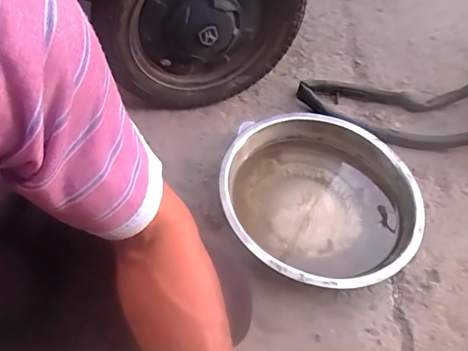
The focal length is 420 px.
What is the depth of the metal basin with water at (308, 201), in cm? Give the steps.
Edge pixels: (220, 200), (423, 200)
Real size: about 40.8 cm
Apparent size = 423 - 220 = 203 px
Depth = focal length * real size / apparent size = 420 * 40.8 / 203 = 84.4 cm
